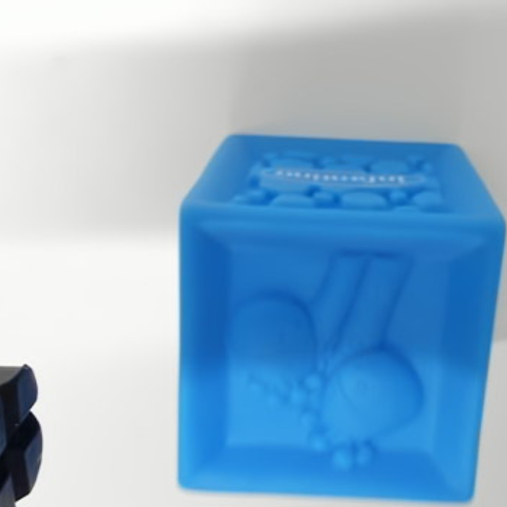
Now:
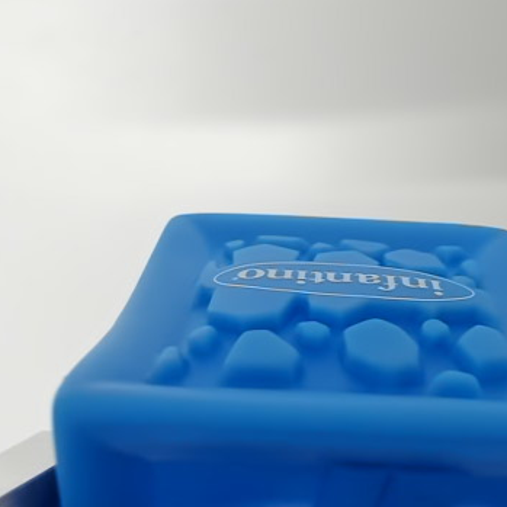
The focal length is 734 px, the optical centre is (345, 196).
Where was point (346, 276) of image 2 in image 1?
moved
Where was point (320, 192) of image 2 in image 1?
hidden
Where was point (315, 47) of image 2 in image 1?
[338, 73]
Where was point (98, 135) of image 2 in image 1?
[7, 216]
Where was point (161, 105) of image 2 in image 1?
[102, 168]
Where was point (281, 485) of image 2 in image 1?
moved
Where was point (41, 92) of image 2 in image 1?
out of view
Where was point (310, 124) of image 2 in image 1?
hidden
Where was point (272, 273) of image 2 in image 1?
moved
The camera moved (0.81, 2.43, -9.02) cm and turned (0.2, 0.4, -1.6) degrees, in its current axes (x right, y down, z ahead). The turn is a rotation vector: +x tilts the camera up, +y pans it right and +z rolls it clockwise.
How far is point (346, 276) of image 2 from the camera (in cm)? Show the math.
Match in image 1: it moved, so can't triangulate
Depth ≈ 9.3 cm
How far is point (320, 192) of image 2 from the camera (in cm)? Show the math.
Match in image 1: hidden, so can't triangulate
Depth ≈ 26.4 cm
